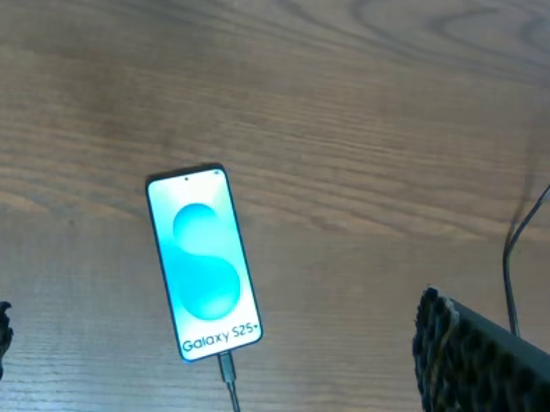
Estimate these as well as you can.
**Question:** Report the distance the phone at pixel (214,307) lies ahead of the fingertips along the gripper's heading.
**Answer:** approx. 22.4 centimeters

